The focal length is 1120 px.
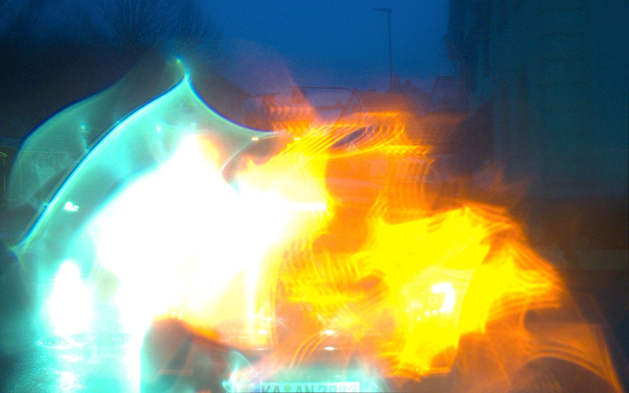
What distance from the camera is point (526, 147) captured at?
20.6 meters

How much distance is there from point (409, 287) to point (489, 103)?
24749 millimetres

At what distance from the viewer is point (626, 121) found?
55.6 ft

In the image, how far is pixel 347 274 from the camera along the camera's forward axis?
5.21 m

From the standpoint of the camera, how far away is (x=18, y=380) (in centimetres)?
826

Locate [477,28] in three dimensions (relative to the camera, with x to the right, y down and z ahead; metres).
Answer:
(4.66, -4.61, 31.75)

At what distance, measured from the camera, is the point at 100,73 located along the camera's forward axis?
1471 inches

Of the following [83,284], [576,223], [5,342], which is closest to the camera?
[5,342]

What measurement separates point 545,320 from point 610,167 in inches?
257

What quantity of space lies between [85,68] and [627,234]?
22.8m

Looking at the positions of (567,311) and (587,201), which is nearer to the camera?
(567,311)

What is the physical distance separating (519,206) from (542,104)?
254 centimetres

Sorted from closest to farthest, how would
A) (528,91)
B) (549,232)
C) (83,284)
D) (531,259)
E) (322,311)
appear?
(322,311) < (531,259) < (549,232) < (528,91) < (83,284)

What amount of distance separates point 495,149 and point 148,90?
75.1ft

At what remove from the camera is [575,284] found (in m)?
15.0

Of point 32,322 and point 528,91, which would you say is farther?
point 528,91

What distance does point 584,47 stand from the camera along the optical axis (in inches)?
668

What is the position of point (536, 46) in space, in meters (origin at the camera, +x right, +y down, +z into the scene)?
(3.81, -2.47, 19.08)

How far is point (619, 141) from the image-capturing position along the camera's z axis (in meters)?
16.9

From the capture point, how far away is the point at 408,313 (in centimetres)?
526

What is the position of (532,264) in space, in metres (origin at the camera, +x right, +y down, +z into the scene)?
(3.31, 1.08, 16.89)

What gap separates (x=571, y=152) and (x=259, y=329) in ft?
41.3

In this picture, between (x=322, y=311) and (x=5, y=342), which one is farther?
(x=5, y=342)
